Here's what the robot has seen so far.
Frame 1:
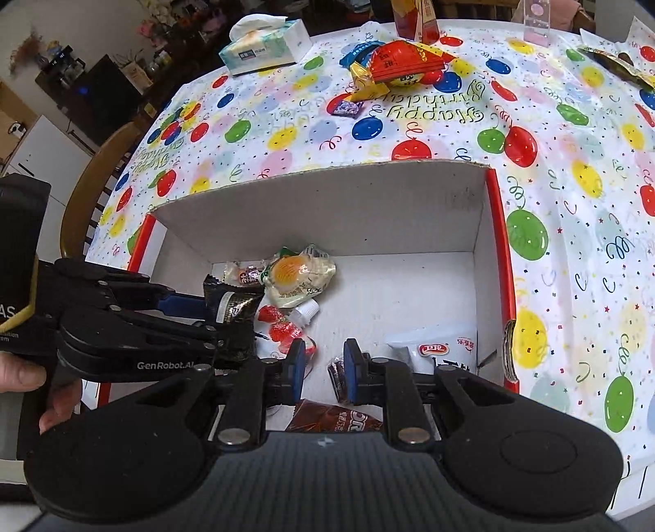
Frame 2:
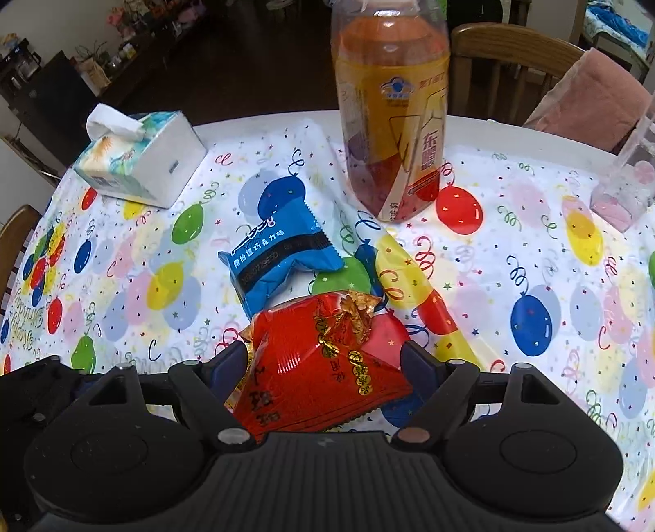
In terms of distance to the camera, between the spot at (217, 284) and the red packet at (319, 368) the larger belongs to the spot at (217, 284).
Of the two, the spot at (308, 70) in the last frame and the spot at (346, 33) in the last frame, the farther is the spot at (308, 70) in the last frame.
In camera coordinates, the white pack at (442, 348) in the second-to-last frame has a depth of nineteen centimetres.
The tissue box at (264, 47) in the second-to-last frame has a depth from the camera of forty-four centimetres.
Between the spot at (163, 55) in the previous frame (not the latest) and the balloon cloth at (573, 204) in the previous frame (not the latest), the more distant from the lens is the spot at (163, 55) in the previous frame (not the latest).
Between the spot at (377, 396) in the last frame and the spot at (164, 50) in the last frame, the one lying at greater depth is the spot at (164, 50) in the last frame.
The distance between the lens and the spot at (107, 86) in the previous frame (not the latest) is one hundred fifty-four centimetres.
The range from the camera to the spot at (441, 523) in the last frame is three centimetres.
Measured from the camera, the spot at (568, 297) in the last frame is eighteen centimetres away.
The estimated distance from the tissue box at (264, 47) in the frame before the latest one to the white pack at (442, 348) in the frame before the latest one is fifty-six centimetres.
